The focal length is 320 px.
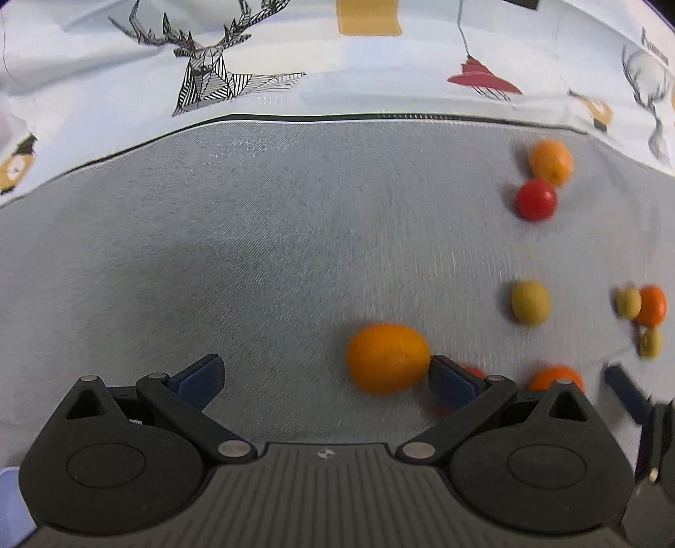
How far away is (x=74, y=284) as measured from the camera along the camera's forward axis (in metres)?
0.15

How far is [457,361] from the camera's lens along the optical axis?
152 mm

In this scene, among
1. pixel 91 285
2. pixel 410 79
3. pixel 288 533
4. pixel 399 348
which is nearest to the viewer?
pixel 288 533

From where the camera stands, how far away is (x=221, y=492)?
0.148 ft

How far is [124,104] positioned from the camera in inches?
8.06

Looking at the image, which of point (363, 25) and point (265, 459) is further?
point (363, 25)

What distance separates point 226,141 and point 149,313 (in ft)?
0.39

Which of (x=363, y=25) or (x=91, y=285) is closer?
(x=91, y=285)

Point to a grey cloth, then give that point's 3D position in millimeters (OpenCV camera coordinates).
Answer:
(274, 253), at (-29, -15, 166)

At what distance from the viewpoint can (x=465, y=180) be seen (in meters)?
0.18

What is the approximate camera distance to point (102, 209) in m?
0.17

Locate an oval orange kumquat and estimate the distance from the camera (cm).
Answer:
(386, 358), 13.3 cm

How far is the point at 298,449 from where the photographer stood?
0.06m

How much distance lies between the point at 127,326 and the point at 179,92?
7.70 inches

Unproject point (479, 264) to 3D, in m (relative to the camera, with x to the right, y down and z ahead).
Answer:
(0.088, -0.010, 0.169)

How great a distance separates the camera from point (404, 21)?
0.21 metres

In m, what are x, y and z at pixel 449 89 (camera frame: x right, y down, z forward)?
(0.099, -0.158, 0.209)

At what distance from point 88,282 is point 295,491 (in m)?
0.18

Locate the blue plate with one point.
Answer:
(11, 506)

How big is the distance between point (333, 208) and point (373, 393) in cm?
10.3
